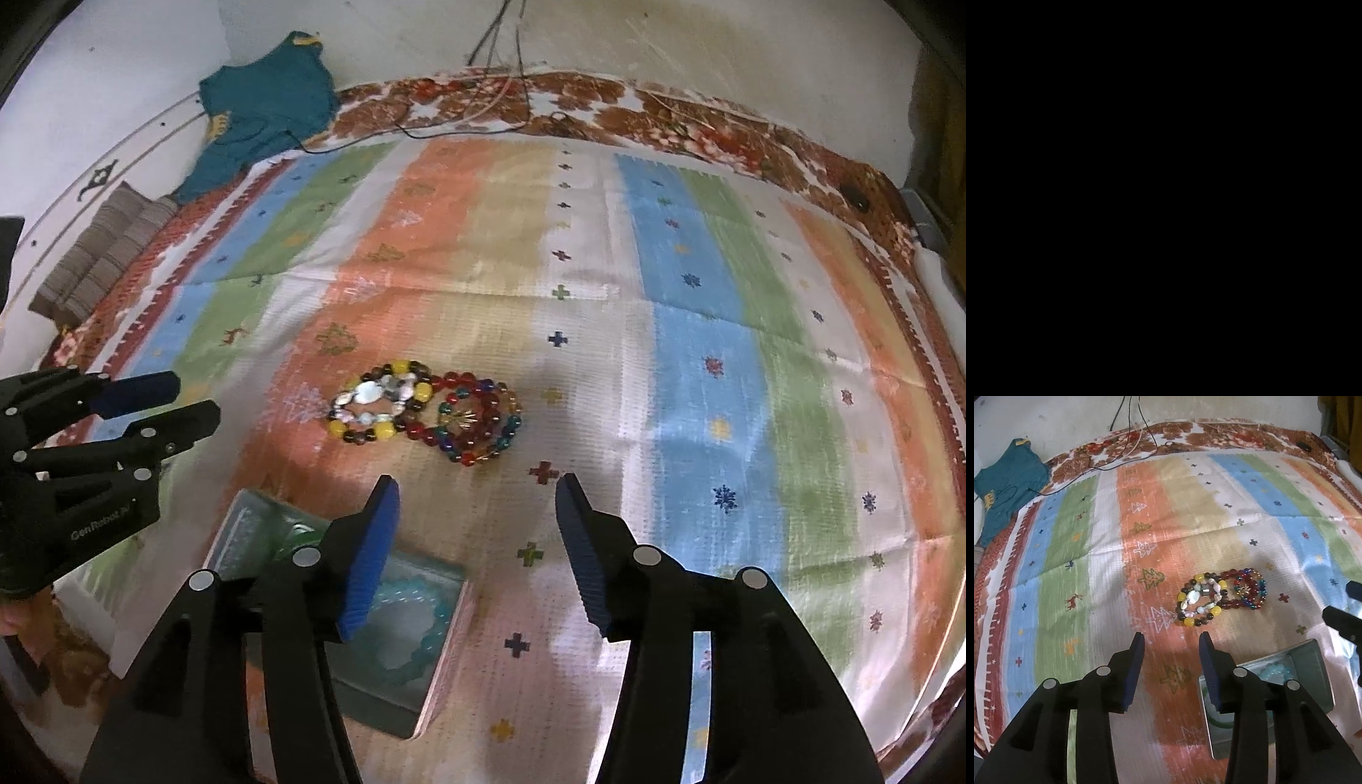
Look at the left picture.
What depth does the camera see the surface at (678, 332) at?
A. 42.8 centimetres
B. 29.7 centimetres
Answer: B. 29.7 centimetres
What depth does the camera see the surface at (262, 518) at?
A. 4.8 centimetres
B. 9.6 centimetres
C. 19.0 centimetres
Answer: C. 19.0 centimetres
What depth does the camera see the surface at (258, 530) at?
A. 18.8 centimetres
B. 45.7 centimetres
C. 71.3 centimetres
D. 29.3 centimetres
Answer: A. 18.8 centimetres
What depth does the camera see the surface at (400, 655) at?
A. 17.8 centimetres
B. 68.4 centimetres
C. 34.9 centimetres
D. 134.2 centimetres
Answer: A. 17.8 centimetres
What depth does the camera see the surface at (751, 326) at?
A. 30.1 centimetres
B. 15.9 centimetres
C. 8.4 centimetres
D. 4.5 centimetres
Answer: A. 30.1 centimetres
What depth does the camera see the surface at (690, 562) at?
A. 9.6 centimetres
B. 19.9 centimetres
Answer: B. 19.9 centimetres
